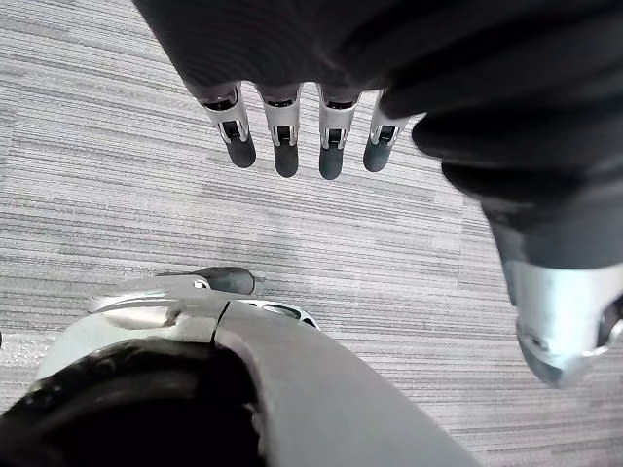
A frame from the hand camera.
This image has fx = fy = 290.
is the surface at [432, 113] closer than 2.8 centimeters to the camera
no
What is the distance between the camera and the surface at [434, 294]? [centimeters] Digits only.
69
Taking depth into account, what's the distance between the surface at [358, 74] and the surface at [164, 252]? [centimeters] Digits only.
55
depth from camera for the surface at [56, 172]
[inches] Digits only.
20
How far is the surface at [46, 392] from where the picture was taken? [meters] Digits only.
0.10
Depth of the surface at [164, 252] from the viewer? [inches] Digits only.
21
